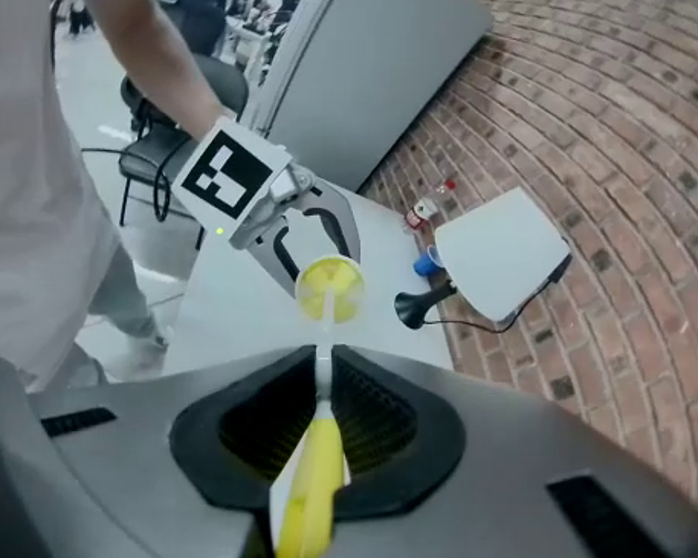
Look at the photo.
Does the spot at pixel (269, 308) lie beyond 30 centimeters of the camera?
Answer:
yes
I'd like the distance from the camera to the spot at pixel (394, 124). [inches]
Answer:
30.9 inches
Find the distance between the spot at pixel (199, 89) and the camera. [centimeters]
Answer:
16.3 centimeters
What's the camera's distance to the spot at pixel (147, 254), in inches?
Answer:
35.4 inches
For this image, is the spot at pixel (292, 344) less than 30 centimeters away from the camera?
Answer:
no
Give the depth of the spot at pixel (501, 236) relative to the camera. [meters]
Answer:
0.326 meters
